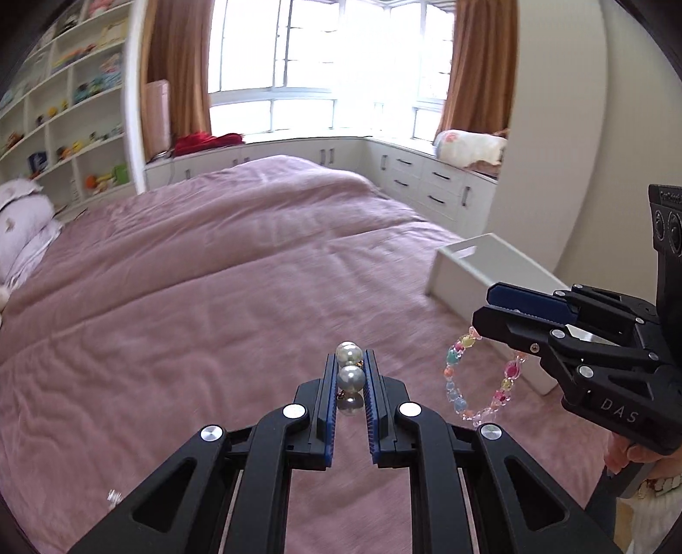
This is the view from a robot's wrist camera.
Is pixel (368, 78) out past 5.2 meters from the camera? Answer yes or no.

no

how far apart pixel (196, 203) and pixel (493, 294)
Give it in m.

1.0

what is distance of pixel (196, 203) to the camera
Give it in m.

0.8

I want to know how far pixel (344, 80) is from the camera. Give it in m.

2.2

Report the depth value at pixel (354, 119). Give it in m.

2.6

Quick one: pixel (213, 287) or pixel (493, 294), which is farther out from the camera?

pixel (213, 287)

Depth of pixel (164, 140) from the viewer in m?

1.4

Estimate the real-world distance between pixel (213, 287) and pixel (164, 140). Give it in m.

1.8

